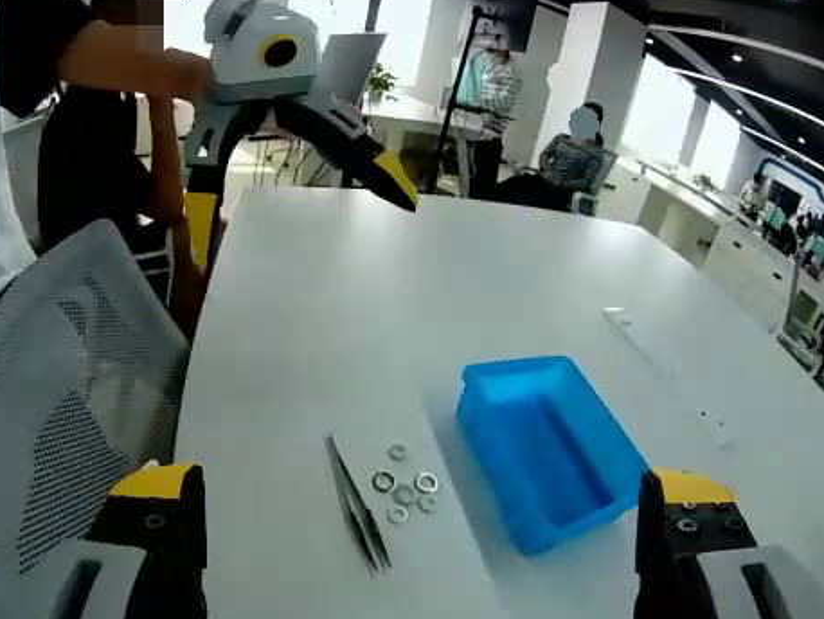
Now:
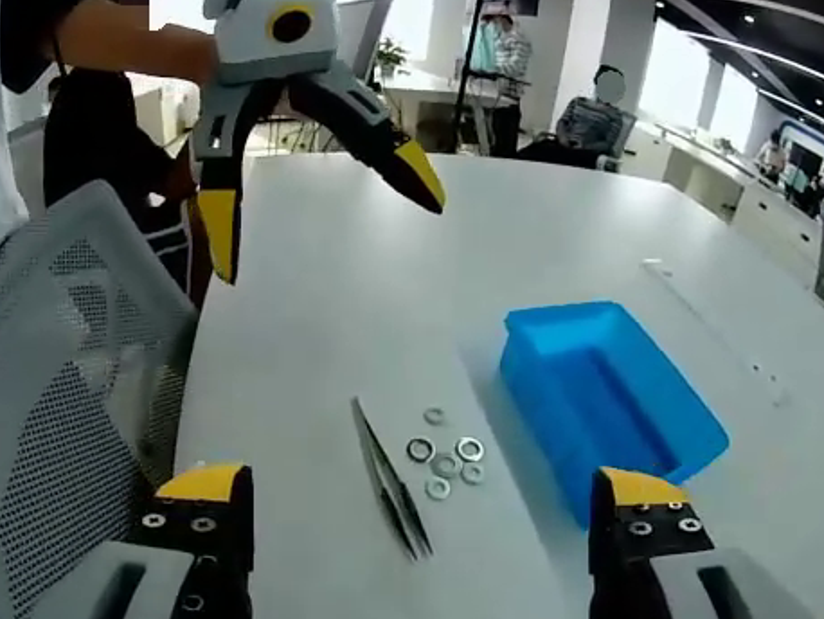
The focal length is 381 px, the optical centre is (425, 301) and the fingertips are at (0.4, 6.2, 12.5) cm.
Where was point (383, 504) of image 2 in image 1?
[351, 526]
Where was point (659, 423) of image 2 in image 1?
[598, 468]
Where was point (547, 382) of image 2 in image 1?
[498, 428]
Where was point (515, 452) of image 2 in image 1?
[466, 487]
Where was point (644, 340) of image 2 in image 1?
[589, 394]
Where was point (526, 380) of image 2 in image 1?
[479, 425]
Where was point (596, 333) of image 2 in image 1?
[546, 384]
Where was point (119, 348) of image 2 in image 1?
[121, 380]
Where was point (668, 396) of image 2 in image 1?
[606, 445]
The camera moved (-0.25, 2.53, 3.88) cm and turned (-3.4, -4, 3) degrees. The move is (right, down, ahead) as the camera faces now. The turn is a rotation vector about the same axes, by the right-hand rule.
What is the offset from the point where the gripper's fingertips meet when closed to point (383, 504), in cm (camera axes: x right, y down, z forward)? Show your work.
In image 1: (351, 526)
Lens distortion: too large to triangulate
Estimated depth ~ 20.2 cm
Right of the camera ~ -2.5 cm
Down from the camera ~ 12.0 cm
Offset = (right, down, depth) - fingertips = (-2.5, 12.0, 20.2) - (0.4, 6.2, 12.5) = (-2.9, 5.8, 7.7) cm
Between the fingers? no
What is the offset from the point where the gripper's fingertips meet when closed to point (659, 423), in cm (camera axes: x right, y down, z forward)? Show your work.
In image 1: (598, 468)
Lens distortion: too large to triangulate
Estimated depth ~ 25.5 cm
Right of the camera ~ 19.0 cm
Down from the camera ~ 9.9 cm
Offset = (right, down, depth) - fingertips = (19.0, 9.9, 25.5) - (0.4, 6.2, 12.5) = (18.6, 3.7, 13.0) cm
Between the fingers? no
